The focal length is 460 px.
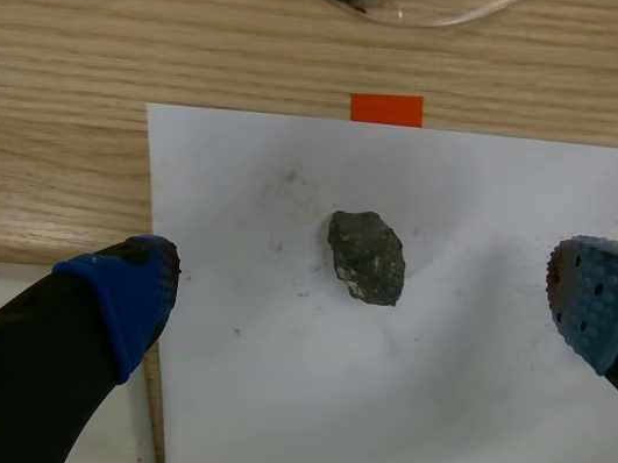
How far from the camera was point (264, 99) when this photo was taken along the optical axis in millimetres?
130

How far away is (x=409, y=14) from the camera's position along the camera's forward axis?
0.393 ft

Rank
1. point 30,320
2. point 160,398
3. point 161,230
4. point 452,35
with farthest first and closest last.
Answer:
1. point 160,398
2. point 161,230
3. point 452,35
4. point 30,320

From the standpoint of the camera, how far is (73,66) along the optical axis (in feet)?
0.432

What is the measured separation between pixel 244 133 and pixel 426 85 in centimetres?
5.2

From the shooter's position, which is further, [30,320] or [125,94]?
[125,94]

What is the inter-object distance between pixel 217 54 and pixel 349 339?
9.7 centimetres

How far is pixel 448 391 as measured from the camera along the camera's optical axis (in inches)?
6.19

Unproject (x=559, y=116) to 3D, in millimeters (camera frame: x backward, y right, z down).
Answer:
(-125, 69, -32)

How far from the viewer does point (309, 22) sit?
0.123 m

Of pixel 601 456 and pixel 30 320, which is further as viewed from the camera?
pixel 601 456

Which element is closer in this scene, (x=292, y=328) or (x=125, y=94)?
(x=125, y=94)

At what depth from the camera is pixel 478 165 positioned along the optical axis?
0.131m

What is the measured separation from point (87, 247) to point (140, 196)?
0.086 feet

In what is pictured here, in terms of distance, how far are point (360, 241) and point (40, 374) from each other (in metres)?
0.081

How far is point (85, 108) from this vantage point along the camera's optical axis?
13.5 centimetres

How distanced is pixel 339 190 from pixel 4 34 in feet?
0.332

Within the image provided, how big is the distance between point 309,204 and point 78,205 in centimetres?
7.2

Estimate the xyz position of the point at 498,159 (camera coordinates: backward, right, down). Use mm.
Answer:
(-130, 54, -20)

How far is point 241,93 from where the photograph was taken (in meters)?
0.130

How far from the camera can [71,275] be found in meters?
0.083

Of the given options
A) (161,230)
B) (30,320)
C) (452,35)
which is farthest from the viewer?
(161,230)

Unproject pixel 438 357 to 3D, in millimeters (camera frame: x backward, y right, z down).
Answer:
(-153, 44, 43)
